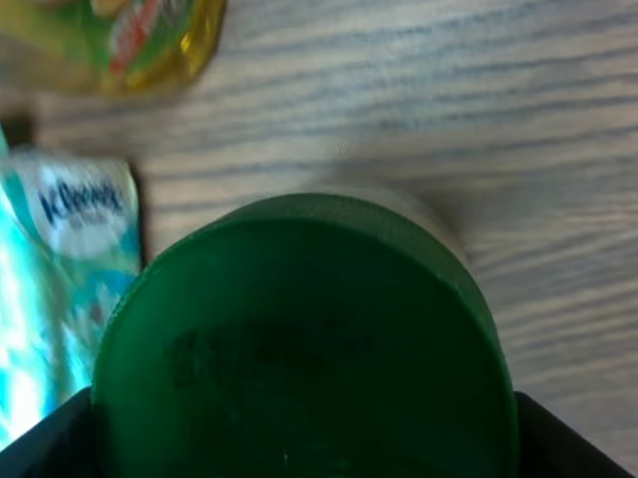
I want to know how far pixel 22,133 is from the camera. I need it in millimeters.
171

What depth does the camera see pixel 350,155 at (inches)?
6.3

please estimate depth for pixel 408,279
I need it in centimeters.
7.2

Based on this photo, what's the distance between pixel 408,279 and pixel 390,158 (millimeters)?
91

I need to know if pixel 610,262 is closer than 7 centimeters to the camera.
no

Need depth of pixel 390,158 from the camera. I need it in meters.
0.158

